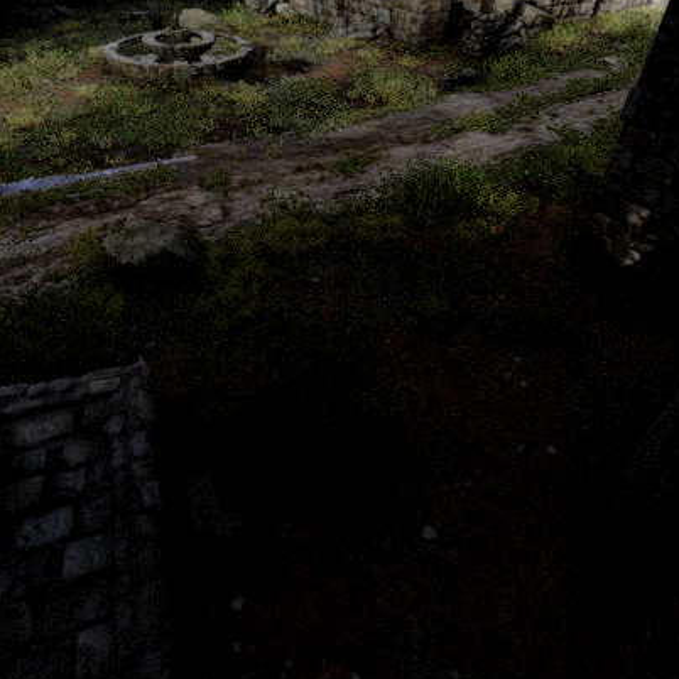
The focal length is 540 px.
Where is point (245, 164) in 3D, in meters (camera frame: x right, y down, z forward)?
(-1.84, -3.51, 10.31)

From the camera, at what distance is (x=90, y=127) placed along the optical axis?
1170cm

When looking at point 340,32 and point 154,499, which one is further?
point 340,32

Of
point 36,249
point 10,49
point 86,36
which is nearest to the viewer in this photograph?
point 36,249

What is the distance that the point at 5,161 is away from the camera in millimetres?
10477

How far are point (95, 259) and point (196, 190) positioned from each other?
110 inches

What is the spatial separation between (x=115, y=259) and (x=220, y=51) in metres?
10.5

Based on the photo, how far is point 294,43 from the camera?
16835 mm

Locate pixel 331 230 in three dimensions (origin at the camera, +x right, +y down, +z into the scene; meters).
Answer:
(-0.12, -1.87, 8.77)

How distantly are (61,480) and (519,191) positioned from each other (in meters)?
8.61

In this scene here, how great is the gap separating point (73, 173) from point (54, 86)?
5.78m

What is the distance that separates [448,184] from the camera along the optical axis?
9712 mm

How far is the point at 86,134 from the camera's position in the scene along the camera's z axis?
37.0 feet

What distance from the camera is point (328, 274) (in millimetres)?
7939

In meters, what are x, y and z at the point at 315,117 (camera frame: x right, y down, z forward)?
(-0.57, -5.32, 12.16)

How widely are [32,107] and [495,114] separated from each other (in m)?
11.1

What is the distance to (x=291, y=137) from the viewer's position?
11.3 meters

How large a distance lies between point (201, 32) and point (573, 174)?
38.6 feet

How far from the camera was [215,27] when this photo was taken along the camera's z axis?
17776mm

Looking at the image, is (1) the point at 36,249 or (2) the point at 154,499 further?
(1) the point at 36,249

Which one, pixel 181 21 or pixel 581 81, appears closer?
pixel 581 81

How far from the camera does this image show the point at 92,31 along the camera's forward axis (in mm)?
19272

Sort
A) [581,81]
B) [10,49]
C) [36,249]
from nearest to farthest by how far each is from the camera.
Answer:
1. [36,249]
2. [581,81]
3. [10,49]
